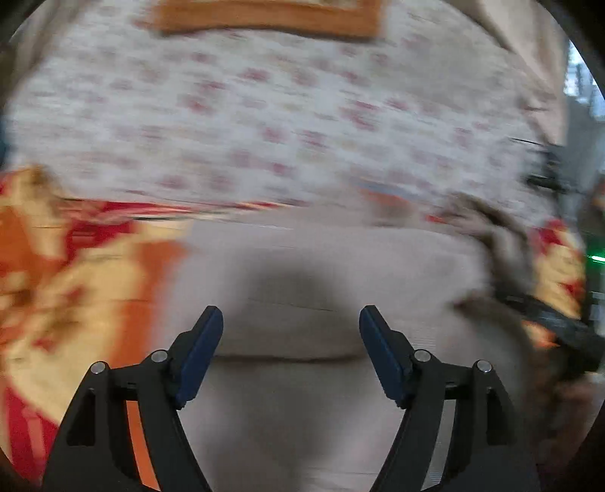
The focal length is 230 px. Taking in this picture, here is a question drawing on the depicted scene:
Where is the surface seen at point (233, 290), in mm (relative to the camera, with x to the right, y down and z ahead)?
(-58, 42, 226)

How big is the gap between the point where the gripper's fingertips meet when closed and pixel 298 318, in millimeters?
86

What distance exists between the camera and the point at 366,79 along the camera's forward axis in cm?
31.1

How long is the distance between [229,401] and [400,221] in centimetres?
32.0

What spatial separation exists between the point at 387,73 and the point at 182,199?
414 millimetres

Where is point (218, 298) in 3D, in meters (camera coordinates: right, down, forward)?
(-0.071, 0.050, 0.216)

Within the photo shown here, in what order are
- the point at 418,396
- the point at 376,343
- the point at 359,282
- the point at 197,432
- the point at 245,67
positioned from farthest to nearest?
the point at 245,67 > the point at 359,282 > the point at 197,432 > the point at 376,343 > the point at 418,396

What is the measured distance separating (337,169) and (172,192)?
25.8 cm

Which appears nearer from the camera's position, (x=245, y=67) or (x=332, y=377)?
(x=332, y=377)

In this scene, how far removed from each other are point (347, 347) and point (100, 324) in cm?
25.4

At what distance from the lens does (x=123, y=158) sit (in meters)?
0.287

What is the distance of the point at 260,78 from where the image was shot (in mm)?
288

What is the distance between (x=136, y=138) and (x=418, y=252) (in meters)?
0.455

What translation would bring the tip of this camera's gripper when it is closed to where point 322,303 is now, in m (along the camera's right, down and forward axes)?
(0.031, 0.020, 0.094)

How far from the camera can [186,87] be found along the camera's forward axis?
0.276 m

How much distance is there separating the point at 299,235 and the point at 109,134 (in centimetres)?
36.7

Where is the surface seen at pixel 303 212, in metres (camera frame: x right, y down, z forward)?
(0.017, -0.050, 0.328)

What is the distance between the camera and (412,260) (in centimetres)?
26.6

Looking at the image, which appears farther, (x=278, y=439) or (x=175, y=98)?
(x=175, y=98)

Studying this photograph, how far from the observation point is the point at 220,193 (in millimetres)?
332

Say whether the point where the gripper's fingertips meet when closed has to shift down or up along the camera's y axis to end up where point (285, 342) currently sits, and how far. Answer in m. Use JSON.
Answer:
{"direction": "down", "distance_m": 0.047}

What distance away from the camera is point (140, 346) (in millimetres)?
178

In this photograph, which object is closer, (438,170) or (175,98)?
(175,98)

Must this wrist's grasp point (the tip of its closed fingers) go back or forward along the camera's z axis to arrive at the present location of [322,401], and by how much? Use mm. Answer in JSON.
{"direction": "forward", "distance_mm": 22}

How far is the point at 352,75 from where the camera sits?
0.306 meters

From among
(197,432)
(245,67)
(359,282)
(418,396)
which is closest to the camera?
(418,396)

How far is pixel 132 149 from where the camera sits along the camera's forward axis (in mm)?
287
